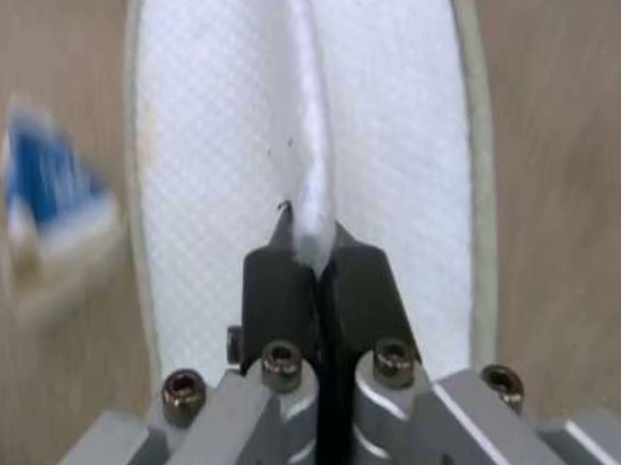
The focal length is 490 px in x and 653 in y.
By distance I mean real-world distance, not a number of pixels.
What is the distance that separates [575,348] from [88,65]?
0.327 m

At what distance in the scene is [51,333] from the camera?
0.835ft

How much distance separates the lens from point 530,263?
247 millimetres

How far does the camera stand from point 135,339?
250 millimetres

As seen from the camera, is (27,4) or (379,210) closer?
(379,210)

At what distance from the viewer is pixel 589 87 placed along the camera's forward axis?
0.934 feet

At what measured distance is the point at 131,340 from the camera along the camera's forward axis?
25.0 cm

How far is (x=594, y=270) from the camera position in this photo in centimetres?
24.2

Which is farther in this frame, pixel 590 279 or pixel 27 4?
pixel 27 4

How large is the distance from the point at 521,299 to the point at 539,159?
64 mm

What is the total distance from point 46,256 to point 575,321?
270 mm

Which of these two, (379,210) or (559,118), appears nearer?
(379,210)

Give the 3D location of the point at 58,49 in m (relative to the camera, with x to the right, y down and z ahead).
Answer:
(-0.190, -0.104, 0.347)

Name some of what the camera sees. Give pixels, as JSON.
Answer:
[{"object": "quilted white sole", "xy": [220, 128]}]

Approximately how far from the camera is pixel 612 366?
0.224m

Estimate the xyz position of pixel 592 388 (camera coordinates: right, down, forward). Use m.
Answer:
(0.122, 0.051, 0.221)

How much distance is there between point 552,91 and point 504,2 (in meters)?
0.060

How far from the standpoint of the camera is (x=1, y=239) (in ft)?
0.929
